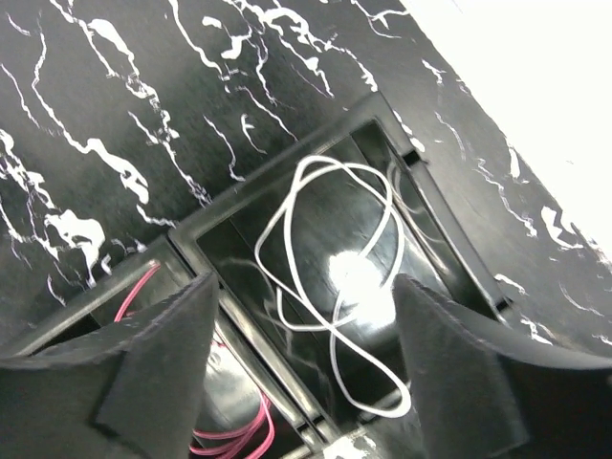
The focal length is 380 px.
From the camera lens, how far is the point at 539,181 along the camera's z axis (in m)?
0.257

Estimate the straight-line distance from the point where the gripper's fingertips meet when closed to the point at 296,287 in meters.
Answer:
0.118

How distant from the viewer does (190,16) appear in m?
0.232

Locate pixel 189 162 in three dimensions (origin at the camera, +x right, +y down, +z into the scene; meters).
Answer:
(-0.080, -0.047, 0.248)

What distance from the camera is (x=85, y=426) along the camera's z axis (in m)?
0.064

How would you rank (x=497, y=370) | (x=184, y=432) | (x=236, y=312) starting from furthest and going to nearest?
1. (x=236, y=312)
2. (x=184, y=432)
3. (x=497, y=370)

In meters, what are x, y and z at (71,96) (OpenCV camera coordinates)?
(-0.154, -0.089, 0.239)

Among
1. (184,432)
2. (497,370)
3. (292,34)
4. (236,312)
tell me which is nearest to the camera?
(497,370)

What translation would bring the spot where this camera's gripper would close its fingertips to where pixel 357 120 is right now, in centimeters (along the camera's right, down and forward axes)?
(2.3, -7.1, 2.0)

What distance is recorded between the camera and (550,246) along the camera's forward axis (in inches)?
10.45

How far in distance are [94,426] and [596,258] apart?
1.047 feet

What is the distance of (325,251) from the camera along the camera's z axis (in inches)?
10.30

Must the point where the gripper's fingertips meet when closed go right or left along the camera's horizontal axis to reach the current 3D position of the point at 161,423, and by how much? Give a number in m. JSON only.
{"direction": "left", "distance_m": 0.036}

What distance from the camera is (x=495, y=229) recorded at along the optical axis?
26.2 centimetres

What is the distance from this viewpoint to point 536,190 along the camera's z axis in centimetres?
25.8

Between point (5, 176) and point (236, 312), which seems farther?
point (5, 176)

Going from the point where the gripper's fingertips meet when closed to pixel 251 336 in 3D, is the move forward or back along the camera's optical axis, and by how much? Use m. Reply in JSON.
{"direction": "forward", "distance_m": 0.037}

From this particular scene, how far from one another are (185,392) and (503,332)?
0.091 m

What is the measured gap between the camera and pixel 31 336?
0.605 feet

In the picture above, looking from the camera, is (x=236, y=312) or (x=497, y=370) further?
(x=236, y=312)

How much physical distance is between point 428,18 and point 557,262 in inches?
7.54

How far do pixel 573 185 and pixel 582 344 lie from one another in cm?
12.2

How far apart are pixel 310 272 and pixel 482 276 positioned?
11.6cm

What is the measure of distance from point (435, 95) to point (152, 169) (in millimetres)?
194

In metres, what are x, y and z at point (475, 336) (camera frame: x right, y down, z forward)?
(0.038, 0.023, 0.084)

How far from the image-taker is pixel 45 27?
0.231 metres
